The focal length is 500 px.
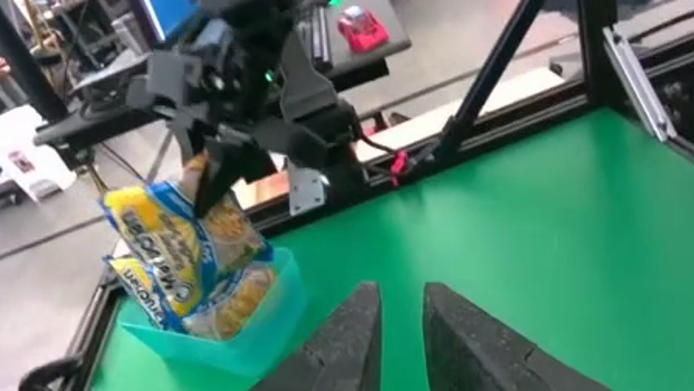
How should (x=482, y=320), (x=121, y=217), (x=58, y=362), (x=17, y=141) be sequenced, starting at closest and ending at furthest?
(x=482, y=320), (x=121, y=217), (x=58, y=362), (x=17, y=141)

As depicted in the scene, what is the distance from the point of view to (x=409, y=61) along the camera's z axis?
10.833ft

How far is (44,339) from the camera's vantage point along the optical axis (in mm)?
2292

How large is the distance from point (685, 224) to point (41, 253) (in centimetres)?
340.6

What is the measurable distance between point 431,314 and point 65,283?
299.5 centimetres

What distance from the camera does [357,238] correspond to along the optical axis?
0.62 metres

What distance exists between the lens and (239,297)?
1.657 ft

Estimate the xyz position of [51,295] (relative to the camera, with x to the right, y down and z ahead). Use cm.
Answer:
(-152.7, 51.9, 259.1)

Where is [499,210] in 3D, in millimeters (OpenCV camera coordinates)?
(173, 17, 565)

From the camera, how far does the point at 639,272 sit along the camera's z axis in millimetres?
430

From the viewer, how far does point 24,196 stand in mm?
3973

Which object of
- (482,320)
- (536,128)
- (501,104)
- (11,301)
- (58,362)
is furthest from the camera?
(11,301)

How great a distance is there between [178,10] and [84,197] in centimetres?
310.0

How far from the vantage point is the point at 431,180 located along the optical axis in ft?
2.17

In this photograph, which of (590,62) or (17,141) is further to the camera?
(17,141)

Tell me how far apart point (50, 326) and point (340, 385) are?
9.053 feet

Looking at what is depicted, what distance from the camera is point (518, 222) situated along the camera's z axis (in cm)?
53.7

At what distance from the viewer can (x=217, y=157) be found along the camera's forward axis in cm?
42.9

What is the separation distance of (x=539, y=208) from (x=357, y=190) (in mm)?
239

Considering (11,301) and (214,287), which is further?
(11,301)

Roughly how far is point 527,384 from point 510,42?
60.2 cm

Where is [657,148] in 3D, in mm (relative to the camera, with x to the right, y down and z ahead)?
(345, -52, 549)

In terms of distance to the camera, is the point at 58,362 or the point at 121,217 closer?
the point at 121,217
